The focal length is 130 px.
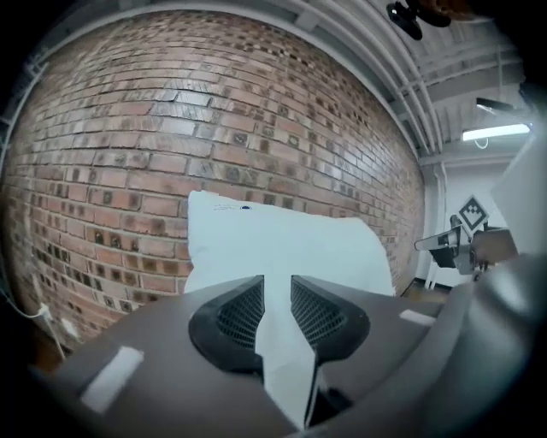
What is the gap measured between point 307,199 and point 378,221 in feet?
2.074

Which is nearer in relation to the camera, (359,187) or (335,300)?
(335,300)

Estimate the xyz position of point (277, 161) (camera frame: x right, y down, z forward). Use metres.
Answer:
(0.007, -0.183, 0.422)

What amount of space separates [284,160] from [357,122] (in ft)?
2.128

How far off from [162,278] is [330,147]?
2.625 ft

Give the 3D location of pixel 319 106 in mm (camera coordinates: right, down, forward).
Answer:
(211, -520, 493)

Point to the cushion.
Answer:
(282,244)

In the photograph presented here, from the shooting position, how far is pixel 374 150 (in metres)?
0.704

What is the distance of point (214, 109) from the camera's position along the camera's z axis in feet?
1.062

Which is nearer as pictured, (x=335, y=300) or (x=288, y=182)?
(x=335, y=300)

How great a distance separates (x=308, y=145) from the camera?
47.1 cm

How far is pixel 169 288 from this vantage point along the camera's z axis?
0.294 meters

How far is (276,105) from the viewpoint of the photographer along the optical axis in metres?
0.408

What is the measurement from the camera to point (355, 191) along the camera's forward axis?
60.2 centimetres

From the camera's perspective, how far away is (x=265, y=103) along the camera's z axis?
39.0 centimetres

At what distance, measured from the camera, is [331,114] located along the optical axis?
1.724ft

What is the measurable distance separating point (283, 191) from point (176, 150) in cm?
35.6

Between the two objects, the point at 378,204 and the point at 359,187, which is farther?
the point at 378,204
